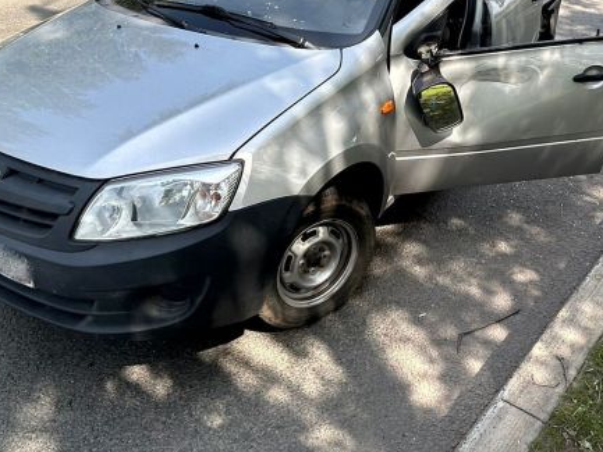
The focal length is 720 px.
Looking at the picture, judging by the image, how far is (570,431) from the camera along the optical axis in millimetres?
2684

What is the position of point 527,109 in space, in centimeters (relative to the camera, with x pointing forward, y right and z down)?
(354, 115, -59)

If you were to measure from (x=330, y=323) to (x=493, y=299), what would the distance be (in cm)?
85

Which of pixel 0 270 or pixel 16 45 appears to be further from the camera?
pixel 16 45

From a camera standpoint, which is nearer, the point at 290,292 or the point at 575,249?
the point at 290,292

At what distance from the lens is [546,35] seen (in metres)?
4.87

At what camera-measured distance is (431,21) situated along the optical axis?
321cm

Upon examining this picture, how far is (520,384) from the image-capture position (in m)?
2.86

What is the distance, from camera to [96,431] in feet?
9.39

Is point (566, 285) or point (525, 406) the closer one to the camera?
point (525, 406)

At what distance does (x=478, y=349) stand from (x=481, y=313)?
28 centimetres

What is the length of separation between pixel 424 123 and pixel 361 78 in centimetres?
44

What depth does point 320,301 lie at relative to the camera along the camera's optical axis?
333 cm

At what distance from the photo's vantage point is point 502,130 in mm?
3555

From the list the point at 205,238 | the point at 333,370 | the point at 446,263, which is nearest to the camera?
the point at 205,238

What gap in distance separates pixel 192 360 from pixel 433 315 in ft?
3.80

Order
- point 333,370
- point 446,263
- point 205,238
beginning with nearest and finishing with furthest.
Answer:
point 205,238
point 333,370
point 446,263

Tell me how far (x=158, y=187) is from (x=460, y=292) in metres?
1.74

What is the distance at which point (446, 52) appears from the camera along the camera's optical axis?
3.26 m

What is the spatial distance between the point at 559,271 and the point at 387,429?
150 centimetres

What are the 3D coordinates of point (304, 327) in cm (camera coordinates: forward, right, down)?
(338, 2, 47)

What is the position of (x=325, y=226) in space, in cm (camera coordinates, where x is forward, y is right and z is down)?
(318, 11, 0)

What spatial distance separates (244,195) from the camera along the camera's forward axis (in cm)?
267
